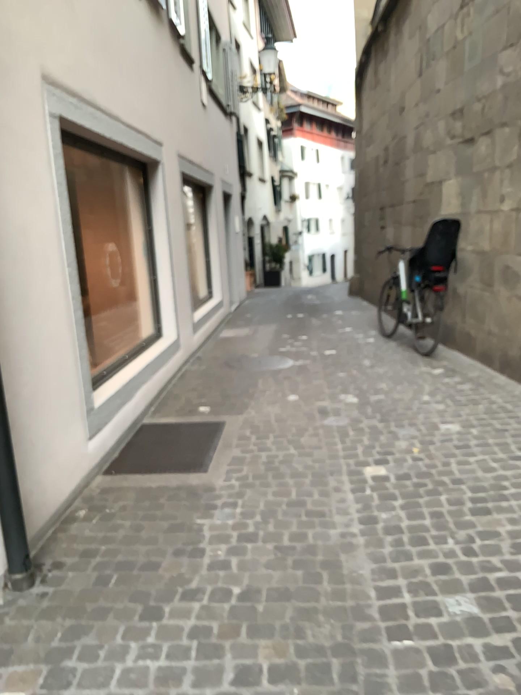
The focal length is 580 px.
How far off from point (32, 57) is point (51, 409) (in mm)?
1752

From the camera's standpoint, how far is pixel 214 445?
3.89 meters

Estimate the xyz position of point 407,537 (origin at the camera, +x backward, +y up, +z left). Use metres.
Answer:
(-2.60, -0.85, -0.65)

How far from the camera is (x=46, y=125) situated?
301cm

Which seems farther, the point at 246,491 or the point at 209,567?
the point at 246,491

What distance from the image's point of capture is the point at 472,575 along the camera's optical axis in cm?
231

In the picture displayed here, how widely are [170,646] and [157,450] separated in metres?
1.90

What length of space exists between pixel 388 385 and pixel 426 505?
2120 mm

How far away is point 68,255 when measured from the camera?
3268 millimetres

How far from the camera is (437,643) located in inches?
78.0

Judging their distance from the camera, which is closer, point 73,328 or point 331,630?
point 331,630

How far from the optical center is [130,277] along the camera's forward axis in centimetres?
488

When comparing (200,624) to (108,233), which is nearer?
(200,624)

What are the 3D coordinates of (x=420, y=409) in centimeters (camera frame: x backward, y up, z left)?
(-425, -47, -115)

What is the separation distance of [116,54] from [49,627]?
391 centimetres

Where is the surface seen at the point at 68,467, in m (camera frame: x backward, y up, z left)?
(-3.09, -0.64, 1.02)

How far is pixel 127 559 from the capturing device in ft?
8.46

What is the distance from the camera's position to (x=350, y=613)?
2156 mm

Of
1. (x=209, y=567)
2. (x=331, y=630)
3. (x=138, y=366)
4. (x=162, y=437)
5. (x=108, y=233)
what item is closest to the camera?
(x=331, y=630)

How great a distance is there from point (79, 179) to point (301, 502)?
2.50 metres

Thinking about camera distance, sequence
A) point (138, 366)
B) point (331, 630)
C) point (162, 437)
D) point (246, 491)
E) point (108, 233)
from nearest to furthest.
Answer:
point (331, 630) < point (246, 491) < point (162, 437) < point (108, 233) < point (138, 366)

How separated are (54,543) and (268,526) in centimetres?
101

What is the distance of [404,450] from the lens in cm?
354
